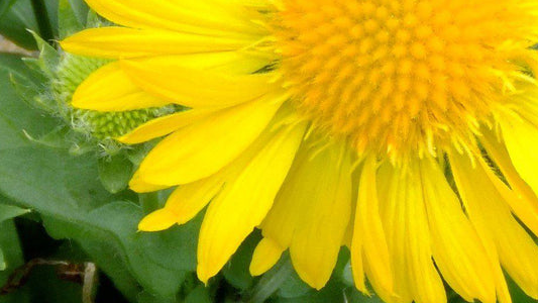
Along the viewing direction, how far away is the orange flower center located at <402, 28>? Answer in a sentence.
The estimated depth of the orange flower center located at <402, 28> from the camera is 0.177 m.
